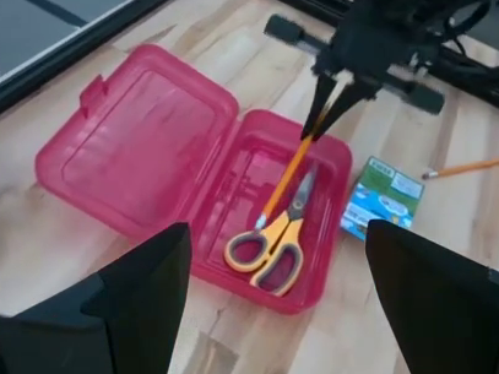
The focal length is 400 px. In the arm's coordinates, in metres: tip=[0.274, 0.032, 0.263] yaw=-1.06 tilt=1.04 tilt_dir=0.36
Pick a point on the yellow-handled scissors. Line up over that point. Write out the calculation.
Yellow-handled scissors: pixel (276, 238)
Spot straight below the gripper: below the picture
Offset right in the picture ≈ 0.089 m
Offset up in the picture ≈ 0.149 m
Picture right, in the arm's axes = (cos(yaw), sin(yaw)) = (cos(-1.06), sin(-1.06)) = (0.489, -0.872)
Picture up, in the arm's axes = (-sin(yaw), cos(yaw)) = (0.872, 0.489)
Move = offset right × picture right + offset up × picture up = 0.089 × (0.489, -0.872) + 0.149 × (0.872, 0.489) = (0.173, -0.005) m
New position = tip + move = (0.274, 0.032) + (0.173, -0.005) = (0.447, 0.027) m
Length of the move = √(0.173² + (-0.005)²) = 0.173 m
Lined up to begin with (within 0.02 m)? 0.173 ≥ 0.02, so no
